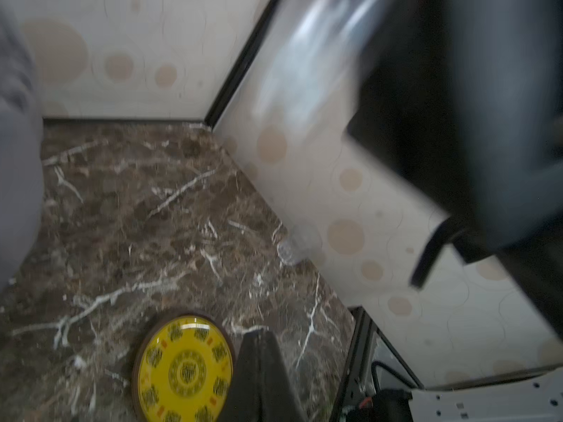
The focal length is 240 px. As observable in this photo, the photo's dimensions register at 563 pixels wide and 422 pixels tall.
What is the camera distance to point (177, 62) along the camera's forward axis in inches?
21.02

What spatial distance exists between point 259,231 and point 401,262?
38.0 centimetres

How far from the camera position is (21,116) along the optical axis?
0.10 metres

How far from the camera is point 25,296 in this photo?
25.1 cm

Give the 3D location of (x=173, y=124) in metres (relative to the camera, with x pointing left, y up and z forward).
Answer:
(0.293, 0.219, 0.611)

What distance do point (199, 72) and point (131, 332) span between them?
1.898 ft

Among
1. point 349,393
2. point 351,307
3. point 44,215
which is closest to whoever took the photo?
point 44,215

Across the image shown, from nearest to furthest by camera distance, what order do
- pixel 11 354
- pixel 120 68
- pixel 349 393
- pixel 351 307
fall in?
pixel 11 354
pixel 120 68
pixel 349 393
pixel 351 307

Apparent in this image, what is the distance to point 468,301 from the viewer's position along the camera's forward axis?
0.61 meters

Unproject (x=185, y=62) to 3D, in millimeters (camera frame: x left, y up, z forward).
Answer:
(233, 336, 550)

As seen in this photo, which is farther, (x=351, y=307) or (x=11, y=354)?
(x=351, y=307)

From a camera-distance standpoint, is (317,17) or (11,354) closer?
(11,354)

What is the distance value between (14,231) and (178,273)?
10.61 inches

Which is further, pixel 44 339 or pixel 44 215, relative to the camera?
pixel 44 215

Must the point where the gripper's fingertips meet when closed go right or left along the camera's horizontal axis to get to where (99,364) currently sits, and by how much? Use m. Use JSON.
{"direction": "left", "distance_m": 0.212}

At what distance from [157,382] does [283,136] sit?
1.983ft

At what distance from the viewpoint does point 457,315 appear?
631 millimetres

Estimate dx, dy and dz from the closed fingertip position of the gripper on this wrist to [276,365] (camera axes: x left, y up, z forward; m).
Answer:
(-0.008, 0.005, -0.020)

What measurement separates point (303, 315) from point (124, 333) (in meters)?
0.37

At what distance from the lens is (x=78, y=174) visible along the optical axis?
0.37m

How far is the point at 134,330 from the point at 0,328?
0.442 ft

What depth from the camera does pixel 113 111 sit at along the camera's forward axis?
1.657 ft

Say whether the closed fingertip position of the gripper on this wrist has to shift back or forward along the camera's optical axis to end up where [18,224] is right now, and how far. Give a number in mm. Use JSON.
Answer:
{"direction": "forward", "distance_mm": 48}

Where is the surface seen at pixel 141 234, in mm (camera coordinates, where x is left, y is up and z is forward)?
(244, -39, 389)

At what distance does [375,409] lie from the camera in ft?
1.33

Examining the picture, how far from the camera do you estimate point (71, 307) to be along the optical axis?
0.904ft

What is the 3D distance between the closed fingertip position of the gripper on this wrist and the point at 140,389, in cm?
28.9
